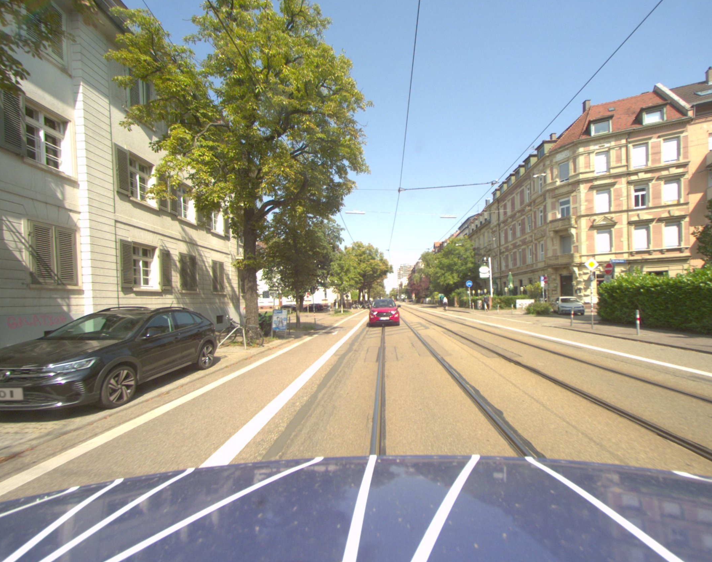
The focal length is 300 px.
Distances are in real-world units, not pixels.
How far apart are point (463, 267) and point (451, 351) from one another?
4148 centimetres

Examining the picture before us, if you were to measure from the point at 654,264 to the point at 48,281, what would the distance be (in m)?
37.7

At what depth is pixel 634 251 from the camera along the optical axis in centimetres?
2534

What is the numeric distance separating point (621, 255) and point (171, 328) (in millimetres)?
33579

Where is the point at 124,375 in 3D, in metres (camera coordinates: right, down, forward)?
(-3.76, 1.57, 5.11)

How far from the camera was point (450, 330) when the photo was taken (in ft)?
50.7

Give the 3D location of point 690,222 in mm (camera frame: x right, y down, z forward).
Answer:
(27725, -4822, 23807)

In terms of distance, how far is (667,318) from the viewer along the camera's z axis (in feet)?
35.3

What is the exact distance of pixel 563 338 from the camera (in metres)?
11.6

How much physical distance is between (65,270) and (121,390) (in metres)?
6.89

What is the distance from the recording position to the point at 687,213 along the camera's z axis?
944 inches

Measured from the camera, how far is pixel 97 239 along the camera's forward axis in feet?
34.2

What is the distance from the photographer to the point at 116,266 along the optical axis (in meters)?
10.9

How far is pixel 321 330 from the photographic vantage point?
18481 mm

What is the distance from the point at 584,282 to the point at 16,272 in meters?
35.1

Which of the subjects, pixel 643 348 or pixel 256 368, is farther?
pixel 643 348

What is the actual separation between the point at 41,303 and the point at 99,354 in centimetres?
601

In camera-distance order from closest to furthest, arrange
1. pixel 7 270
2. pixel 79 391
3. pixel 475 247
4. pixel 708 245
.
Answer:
pixel 79 391 → pixel 7 270 → pixel 708 245 → pixel 475 247

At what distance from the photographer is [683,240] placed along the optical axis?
23930mm

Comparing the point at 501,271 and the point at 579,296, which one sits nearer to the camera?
the point at 579,296

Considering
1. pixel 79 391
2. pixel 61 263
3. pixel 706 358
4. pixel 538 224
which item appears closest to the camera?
pixel 79 391

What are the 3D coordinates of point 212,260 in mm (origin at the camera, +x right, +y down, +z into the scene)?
(-7537, -1055, 16789)

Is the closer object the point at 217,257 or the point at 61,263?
the point at 61,263
